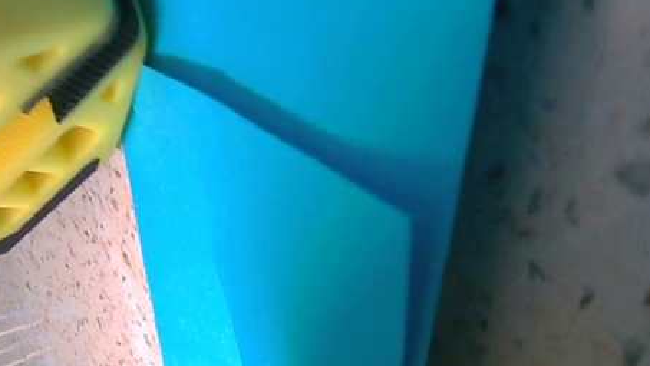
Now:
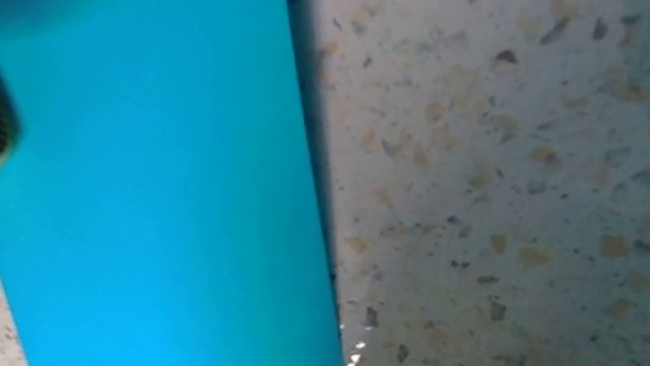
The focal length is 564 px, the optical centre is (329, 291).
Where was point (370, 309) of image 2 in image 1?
out of view
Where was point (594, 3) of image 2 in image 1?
out of view
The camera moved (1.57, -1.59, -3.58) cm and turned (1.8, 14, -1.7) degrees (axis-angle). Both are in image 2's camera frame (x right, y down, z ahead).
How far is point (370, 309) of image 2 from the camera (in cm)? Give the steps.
Match in image 1: out of view, so can't triangulate
Estimated depth ≈ 8.6 cm
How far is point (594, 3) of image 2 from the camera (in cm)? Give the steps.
Match in image 1: out of view, so can't triangulate
Estimated depth ≈ 5.8 cm
